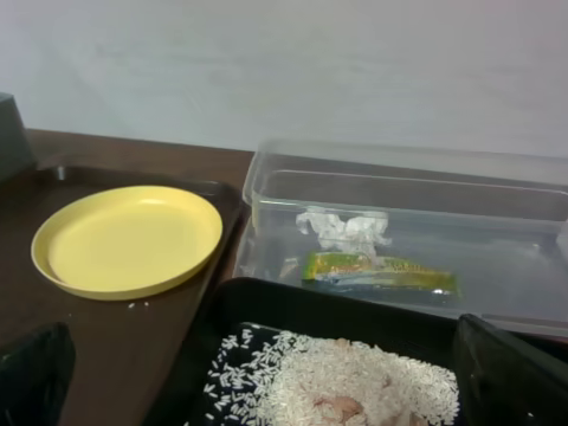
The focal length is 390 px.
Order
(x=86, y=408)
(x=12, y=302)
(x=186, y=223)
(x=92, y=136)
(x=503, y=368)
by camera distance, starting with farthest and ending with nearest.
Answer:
(x=92, y=136) > (x=186, y=223) > (x=12, y=302) > (x=86, y=408) > (x=503, y=368)

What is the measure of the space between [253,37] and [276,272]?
0.345 metres

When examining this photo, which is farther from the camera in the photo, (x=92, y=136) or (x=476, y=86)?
(x=92, y=136)

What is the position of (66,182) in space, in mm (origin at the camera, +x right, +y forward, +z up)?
(-291, 491, 40)

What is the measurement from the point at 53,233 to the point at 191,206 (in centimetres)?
14.6

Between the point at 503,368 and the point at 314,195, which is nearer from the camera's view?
the point at 503,368

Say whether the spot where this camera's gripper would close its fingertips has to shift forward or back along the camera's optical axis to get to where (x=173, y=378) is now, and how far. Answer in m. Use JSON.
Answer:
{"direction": "forward", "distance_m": 0.145}

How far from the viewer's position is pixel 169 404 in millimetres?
232

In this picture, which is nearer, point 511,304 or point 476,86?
point 511,304

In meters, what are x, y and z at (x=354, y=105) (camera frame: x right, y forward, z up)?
(0.099, 0.557, 0.153)

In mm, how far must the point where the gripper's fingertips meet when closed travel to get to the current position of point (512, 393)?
54

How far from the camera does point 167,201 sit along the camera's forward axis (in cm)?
44.9

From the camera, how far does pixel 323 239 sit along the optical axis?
37.7cm

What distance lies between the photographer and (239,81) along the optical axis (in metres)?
0.563

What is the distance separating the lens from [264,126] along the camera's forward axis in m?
0.591

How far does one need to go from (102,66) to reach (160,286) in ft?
1.414

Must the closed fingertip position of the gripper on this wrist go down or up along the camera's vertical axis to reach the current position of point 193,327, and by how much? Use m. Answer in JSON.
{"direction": "down", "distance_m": 0.047}

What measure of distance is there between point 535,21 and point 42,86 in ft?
2.366

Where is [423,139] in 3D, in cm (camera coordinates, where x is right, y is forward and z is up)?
(19.7, 56.5, 10.6)

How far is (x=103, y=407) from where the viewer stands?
0.788ft

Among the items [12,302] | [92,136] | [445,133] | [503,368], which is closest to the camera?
[503,368]

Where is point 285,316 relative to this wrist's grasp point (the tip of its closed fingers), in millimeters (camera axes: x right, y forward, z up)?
(8, 210, -47)

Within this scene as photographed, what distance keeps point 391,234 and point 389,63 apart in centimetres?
25.5

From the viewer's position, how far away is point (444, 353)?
0.284m

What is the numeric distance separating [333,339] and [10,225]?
367mm

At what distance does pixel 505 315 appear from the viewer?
0.339 m

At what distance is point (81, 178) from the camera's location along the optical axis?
501 millimetres
